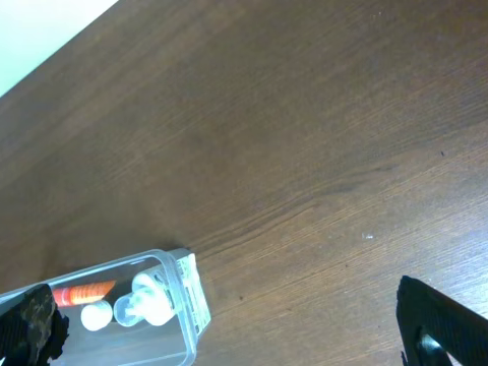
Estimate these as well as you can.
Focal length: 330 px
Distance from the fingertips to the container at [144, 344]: 44.4 cm.
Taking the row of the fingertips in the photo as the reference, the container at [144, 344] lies below it.
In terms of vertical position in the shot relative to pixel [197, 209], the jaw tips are further down.
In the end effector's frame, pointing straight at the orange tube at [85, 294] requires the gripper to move down.
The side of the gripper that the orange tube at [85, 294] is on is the left.
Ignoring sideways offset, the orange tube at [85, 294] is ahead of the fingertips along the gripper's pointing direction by 28.9 cm.
